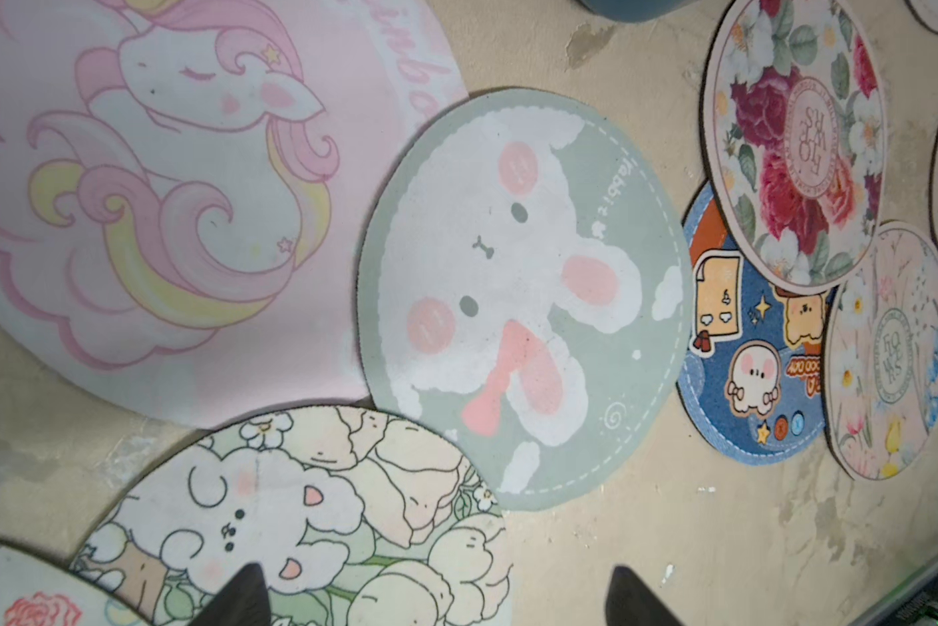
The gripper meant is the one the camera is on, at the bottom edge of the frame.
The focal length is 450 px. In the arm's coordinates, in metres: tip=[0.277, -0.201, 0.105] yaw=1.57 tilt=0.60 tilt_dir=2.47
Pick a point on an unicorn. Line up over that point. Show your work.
Unicorn: pixel (142, 156)
Spot straight below the gripper: (367, 472)
Error right in the image ≈ -0.073 m
Error up in the image ≈ 0.104 m
Image right, in the arm's axes = (cos(yaw), sin(yaw)) = (cos(1.57), sin(1.57)) = (0.001, 1.000)
Image up, in the arm's axes = (-sin(yaw), cos(yaw)) = (-1.000, 0.001)
Move = error right * image right + error up * image up = -0.073 * (0.001, 1.000) + 0.104 * (-1.000, 0.001) = (-0.104, -0.073) m
New position = tip + move = (0.277, -0.201) + (-0.104, -0.073) = (0.173, -0.274) m
Distance to move = sqrt((-0.104)^2 + (-0.073)^2) = 0.127 m
Lined up before the move (within 0.02 m)? 0.127 >= 0.02, so no
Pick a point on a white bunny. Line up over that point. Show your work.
White bunny: pixel (328, 556)
Spot straight below the gripper: (367, 472)
Error right in the image ≈ -0.015 m
Error up in the image ≈ -0.030 m
Image right, in the arm's axes = (cos(yaw), sin(yaw)) = (cos(1.57), sin(1.57)) = (0.001, 1.000)
Image up, in the arm's axes = (-sin(yaw), cos(yaw)) = (-1.000, 0.001)
Move = error right * image right + error up * image up = -0.015 * (0.001, 1.000) + (-0.030) * (-1.000, 0.001) = (0.030, -0.015) m
New position = tip + move = (0.277, -0.201) + (0.030, -0.015) = (0.307, -0.216) m
Distance to move = sqrt(0.030^2 + (-0.015)^2) = 0.034 m
Lined up before the move (within 0.02 m)? 0.034 >= 0.02, so no
